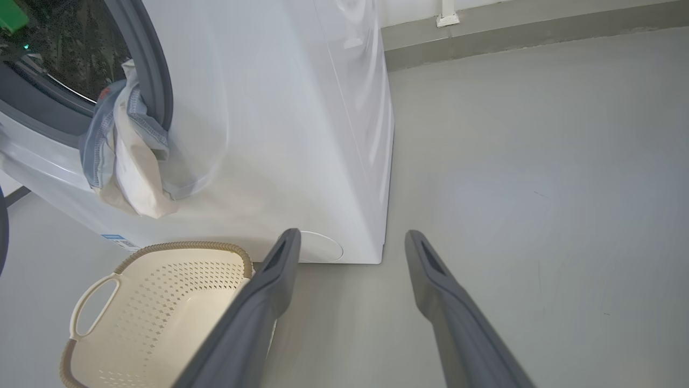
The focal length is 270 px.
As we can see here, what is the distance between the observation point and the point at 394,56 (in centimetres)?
85.5

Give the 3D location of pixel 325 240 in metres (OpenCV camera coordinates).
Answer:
(-0.030, 0.074, 0.409)

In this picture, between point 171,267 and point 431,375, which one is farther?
point 171,267

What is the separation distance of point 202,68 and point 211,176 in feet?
0.449

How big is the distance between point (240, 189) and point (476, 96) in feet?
2.122

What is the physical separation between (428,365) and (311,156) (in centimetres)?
31.2

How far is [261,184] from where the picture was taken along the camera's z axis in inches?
12.66

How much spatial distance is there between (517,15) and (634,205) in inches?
26.46

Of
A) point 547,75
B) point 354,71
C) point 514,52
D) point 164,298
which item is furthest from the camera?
point 514,52

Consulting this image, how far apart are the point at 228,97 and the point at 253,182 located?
0.115 meters

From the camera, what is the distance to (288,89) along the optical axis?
0.218 m

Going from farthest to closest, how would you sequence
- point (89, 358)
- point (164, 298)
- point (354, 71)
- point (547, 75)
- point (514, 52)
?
point (514, 52) > point (547, 75) > point (164, 298) > point (89, 358) > point (354, 71)

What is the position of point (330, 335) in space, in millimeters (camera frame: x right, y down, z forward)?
(-23, 224, 408)

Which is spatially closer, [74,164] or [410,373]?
[410,373]

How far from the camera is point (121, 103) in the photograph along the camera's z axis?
280 millimetres

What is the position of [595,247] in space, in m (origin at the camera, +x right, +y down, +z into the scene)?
(0.373, 0.083, 0.381)

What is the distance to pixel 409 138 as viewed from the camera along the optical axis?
2.176 feet

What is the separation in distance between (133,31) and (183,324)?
0.515 metres

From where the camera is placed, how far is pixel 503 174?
516 mm

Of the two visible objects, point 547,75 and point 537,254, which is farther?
point 547,75

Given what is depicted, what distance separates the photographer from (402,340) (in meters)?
0.374

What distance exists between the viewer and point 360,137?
1.108ft

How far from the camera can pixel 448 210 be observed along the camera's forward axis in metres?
0.498
